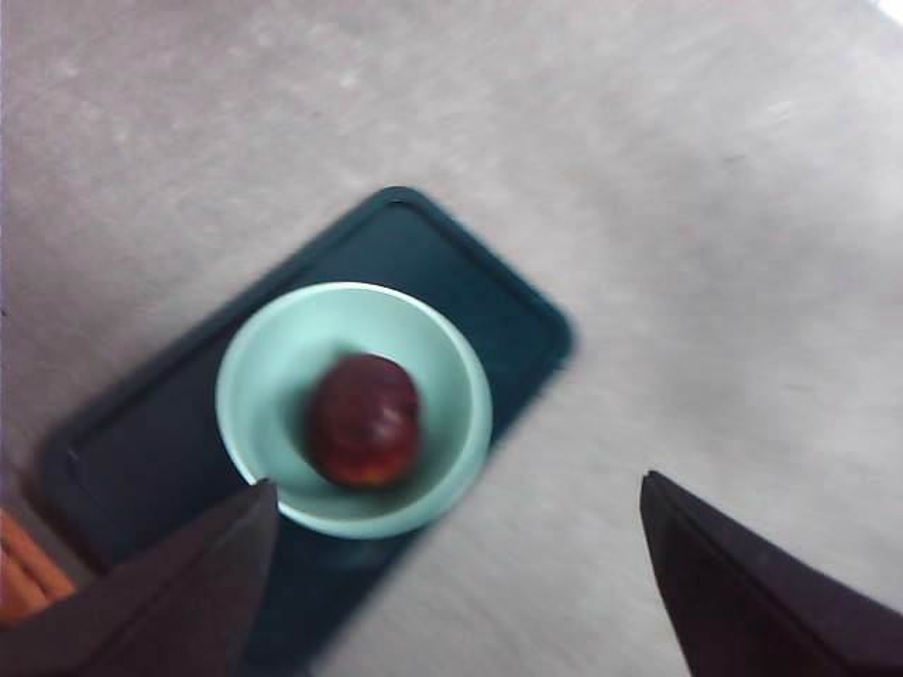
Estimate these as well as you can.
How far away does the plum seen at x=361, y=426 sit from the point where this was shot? about 12 inches
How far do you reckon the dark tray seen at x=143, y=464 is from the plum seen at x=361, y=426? about 4 inches
